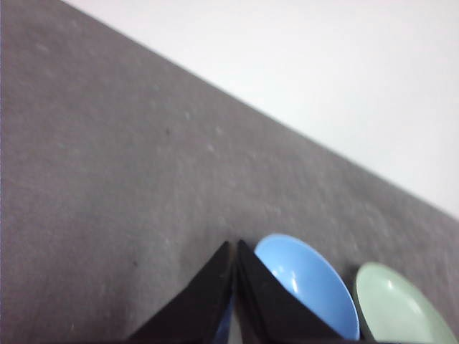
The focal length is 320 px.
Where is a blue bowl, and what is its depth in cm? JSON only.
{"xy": [303, 271], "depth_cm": 39.3}
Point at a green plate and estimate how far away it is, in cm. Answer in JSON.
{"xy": [396, 313], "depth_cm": 49.5}
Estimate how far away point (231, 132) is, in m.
0.619
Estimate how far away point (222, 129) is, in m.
0.609
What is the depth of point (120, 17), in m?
0.643
